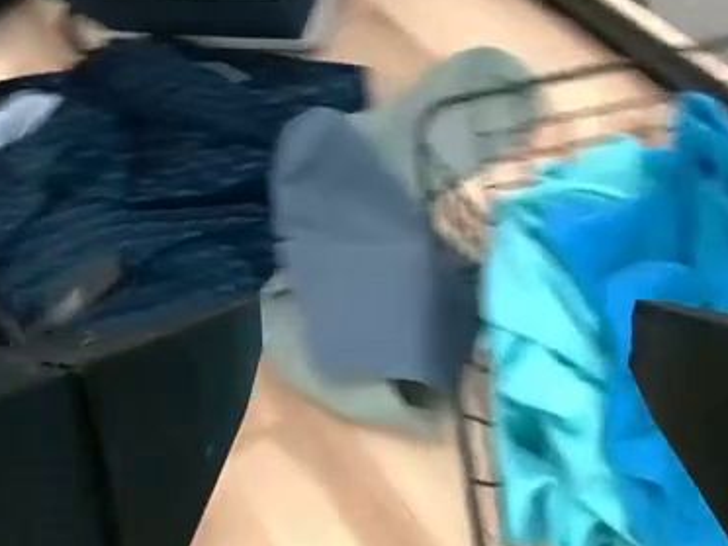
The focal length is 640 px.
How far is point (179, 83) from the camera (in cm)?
51.5
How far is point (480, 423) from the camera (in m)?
0.391
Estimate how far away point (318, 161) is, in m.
0.442
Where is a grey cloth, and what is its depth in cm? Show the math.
Location: (388, 304)
Edges: (290, 280), (433, 233)
Size in pixels = √((433 - 290)² + (280 - 233)²) = 151 px
Actual size ≈ 9.9 cm
Distance from the camera = focal length · actual size / size in pixels = 640 · 9.9 / 151 = 42.0 cm
